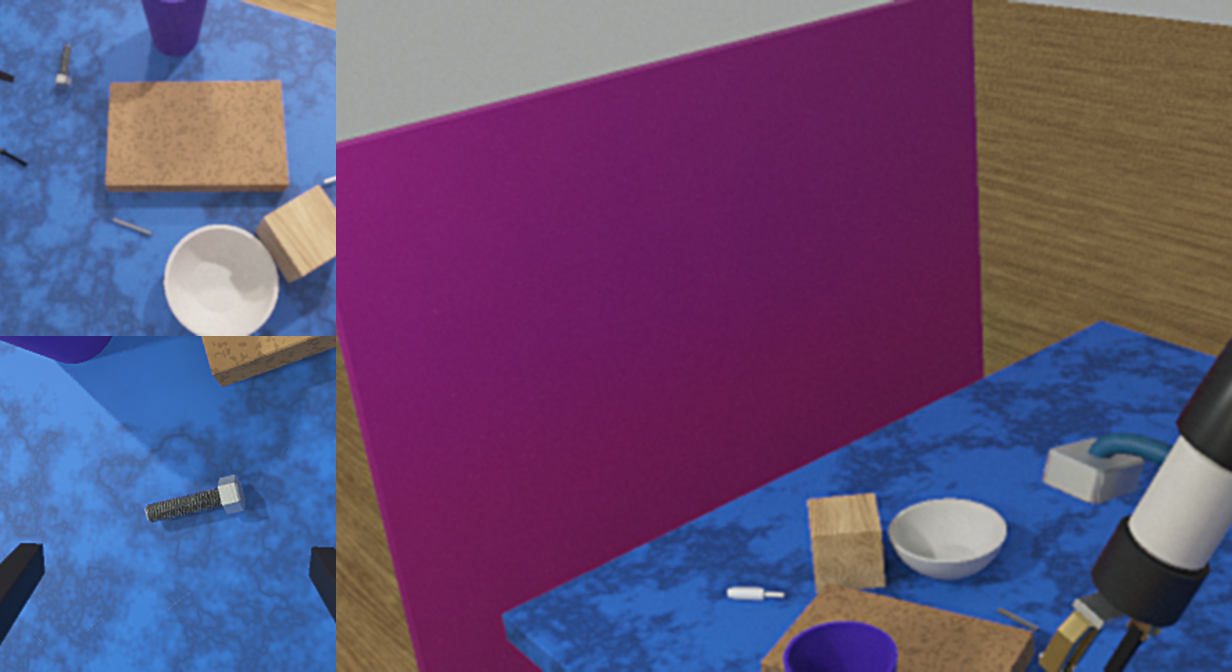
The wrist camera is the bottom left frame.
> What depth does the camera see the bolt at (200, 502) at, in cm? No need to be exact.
About 21 centimeters.
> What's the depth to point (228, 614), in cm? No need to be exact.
Estimated at 22 centimeters.
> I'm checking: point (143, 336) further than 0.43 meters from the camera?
no
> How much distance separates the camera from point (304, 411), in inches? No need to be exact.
Estimated at 8 inches.
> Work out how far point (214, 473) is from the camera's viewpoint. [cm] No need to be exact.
The depth is 22 centimeters.
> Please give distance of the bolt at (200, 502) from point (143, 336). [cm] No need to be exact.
Looks like 10 centimeters.
